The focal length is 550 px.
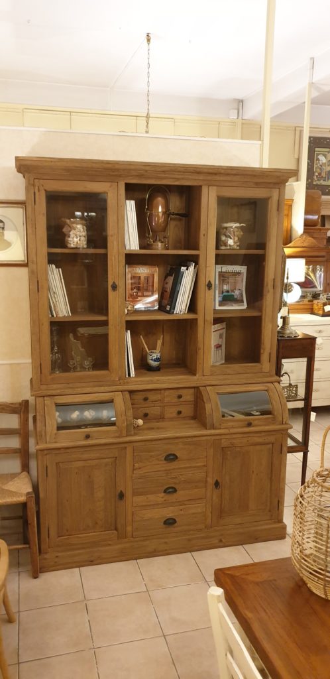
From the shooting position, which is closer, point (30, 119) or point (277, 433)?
point (277, 433)

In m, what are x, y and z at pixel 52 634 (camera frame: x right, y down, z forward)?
(-0.49, 1.29, 2.42)

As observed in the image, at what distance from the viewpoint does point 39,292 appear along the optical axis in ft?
9.07

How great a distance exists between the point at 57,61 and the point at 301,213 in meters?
2.72

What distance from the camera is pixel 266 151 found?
10.7ft

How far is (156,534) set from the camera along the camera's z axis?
3016 millimetres

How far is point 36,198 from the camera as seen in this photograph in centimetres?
269

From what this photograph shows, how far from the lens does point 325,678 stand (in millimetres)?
1303

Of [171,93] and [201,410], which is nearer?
[201,410]

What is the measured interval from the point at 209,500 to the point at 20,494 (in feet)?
3.37

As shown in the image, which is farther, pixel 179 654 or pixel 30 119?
pixel 30 119

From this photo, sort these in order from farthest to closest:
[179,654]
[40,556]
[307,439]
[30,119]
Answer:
[30,119] → [307,439] → [40,556] → [179,654]

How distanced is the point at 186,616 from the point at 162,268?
1.82m

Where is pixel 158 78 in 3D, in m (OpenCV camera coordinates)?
(-0.06, -2.64, 5.59)

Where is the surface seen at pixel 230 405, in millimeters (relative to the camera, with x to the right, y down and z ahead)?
(371, 371, 3102)

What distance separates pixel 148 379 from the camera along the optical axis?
119 inches

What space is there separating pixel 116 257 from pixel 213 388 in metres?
0.90

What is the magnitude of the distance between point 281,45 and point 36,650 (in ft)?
14.8

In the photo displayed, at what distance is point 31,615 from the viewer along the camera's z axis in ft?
8.34

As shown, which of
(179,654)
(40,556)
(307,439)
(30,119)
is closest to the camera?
(179,654)

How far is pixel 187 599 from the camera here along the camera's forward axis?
2670mm

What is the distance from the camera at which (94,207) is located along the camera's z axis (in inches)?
111

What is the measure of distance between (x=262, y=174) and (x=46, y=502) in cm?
206
